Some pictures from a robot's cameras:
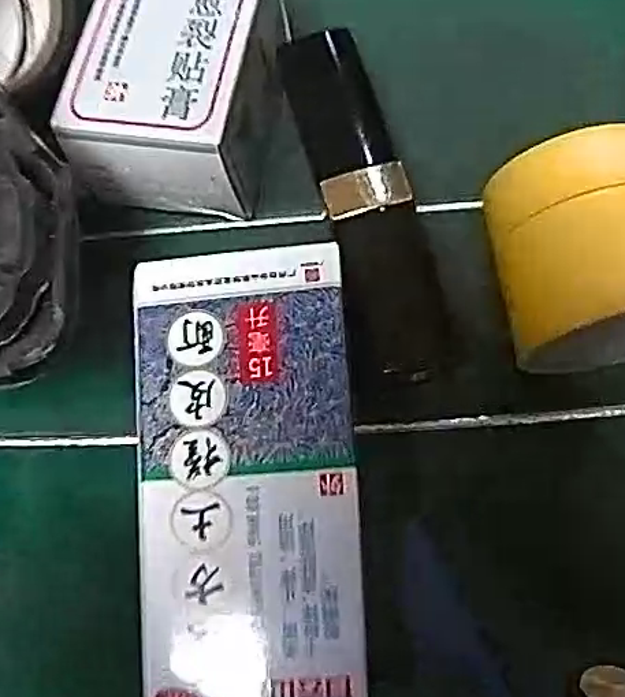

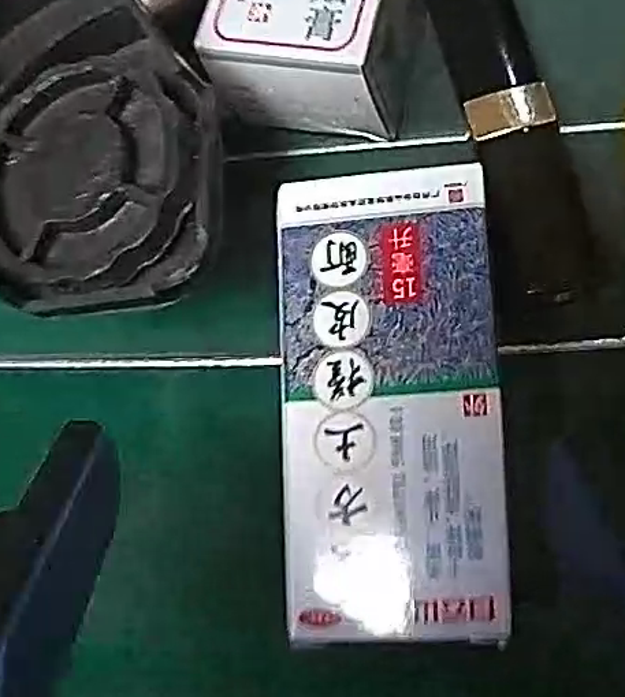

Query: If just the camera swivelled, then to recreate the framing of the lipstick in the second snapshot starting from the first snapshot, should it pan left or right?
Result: Left.
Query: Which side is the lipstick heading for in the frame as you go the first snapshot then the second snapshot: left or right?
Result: Right.
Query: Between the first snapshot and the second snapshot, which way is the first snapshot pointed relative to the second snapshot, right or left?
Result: Right.
